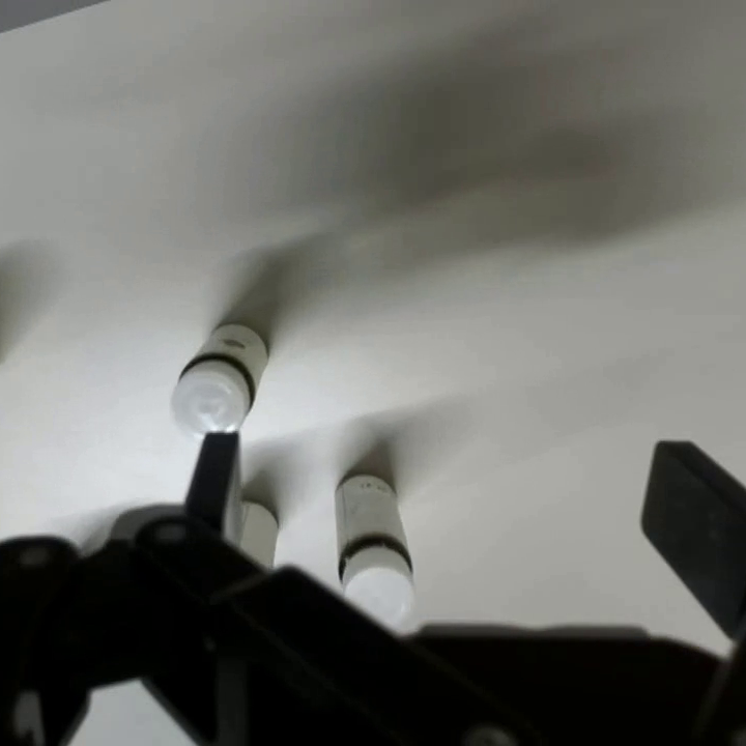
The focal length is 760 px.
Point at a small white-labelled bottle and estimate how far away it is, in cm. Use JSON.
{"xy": [216, 386], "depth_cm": 21.5}
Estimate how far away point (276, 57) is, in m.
0.266
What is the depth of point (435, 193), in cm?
27.6
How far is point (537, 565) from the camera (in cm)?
31.0
